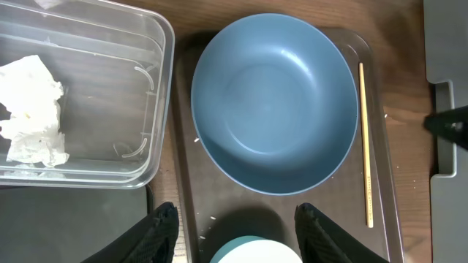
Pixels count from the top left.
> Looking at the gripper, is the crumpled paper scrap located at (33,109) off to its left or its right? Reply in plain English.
With respect to the fingers, the crumpled paper scrap located at (33,109) is located on the left.
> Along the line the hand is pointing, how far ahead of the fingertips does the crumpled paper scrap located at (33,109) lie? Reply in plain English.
In the pointing direction, the distance still to close between the jaws and the crumpled paper scrap located at (33,109) is 13 centimetres.
